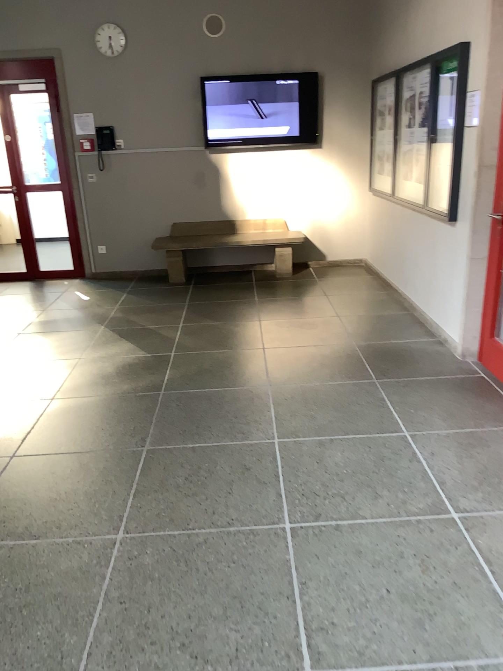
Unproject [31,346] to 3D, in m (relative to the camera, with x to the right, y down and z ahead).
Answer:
(-1.77, 0.10, 4.48)

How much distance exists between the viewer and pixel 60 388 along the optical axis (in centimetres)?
370

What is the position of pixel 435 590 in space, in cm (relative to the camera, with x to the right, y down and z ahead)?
(63, 89, 193)

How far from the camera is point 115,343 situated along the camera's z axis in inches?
175

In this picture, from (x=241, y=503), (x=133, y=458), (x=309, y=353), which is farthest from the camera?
(x=309, y=353)

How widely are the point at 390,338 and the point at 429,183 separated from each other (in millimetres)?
1197

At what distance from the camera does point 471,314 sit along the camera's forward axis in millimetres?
3635

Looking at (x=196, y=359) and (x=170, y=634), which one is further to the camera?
(x=196, y=359)

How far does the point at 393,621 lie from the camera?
5.94ft

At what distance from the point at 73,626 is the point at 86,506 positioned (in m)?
0.66

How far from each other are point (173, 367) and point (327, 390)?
44.9 inches

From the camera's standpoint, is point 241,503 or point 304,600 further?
point 241,503

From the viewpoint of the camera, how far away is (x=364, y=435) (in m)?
2.94

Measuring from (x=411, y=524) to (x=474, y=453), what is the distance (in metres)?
0.67

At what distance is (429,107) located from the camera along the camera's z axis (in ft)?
13.4

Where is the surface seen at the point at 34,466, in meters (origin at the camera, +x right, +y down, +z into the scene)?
(-1.10, 0.67, 2.80)

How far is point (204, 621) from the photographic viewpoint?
1.85 m

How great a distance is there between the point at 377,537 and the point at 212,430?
116cm

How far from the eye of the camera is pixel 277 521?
2312 mm

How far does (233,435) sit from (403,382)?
47.6 inches

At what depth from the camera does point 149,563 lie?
83.2 inches

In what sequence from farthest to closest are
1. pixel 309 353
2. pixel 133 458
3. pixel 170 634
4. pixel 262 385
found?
pixel 309 353
pixel 262 385
pixel 133 458
pixel 170 634

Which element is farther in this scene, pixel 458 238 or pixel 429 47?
pixel 429 47
